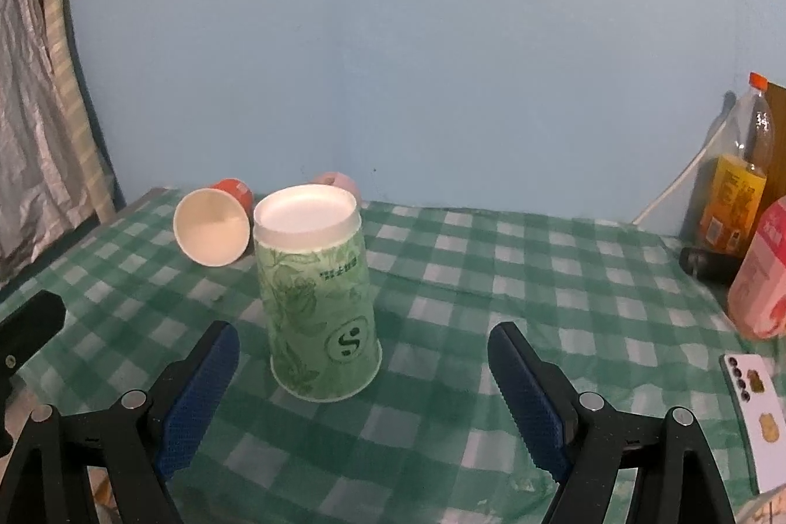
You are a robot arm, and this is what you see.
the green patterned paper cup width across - 6.7 cm
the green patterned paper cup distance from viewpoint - 19.6 cm
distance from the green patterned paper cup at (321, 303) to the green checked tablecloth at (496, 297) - 19.6 cm
